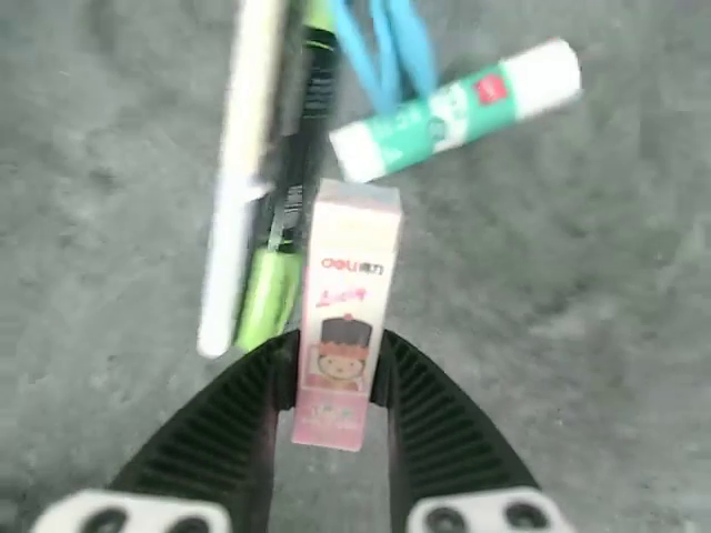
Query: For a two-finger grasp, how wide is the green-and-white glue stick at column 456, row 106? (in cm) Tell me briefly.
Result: 1.9 cm, roughly.
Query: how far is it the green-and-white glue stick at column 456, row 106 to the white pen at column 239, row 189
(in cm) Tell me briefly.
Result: Around 7.6 cm, point to point.
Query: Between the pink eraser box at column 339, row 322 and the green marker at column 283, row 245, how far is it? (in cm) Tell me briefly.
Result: Approximately 6.7 cm.
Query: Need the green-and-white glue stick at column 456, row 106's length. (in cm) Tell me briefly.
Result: Estimated 8.2 cm.
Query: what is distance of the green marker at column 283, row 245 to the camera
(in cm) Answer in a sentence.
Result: It's 17.7 cm away.
